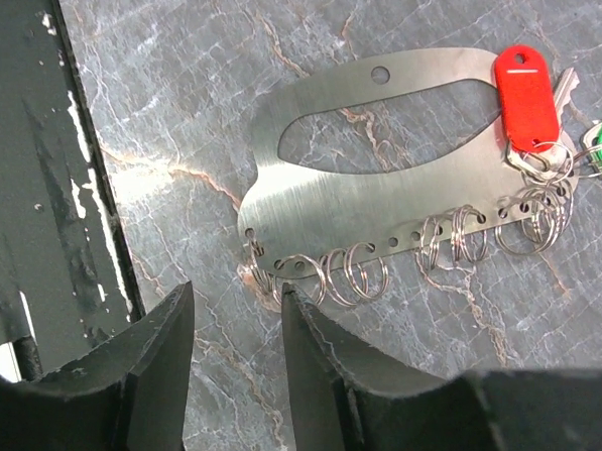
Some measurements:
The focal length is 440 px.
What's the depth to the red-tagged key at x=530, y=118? 18.2 cm, roughly.
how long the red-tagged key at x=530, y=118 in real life It's 4.9 cm long.
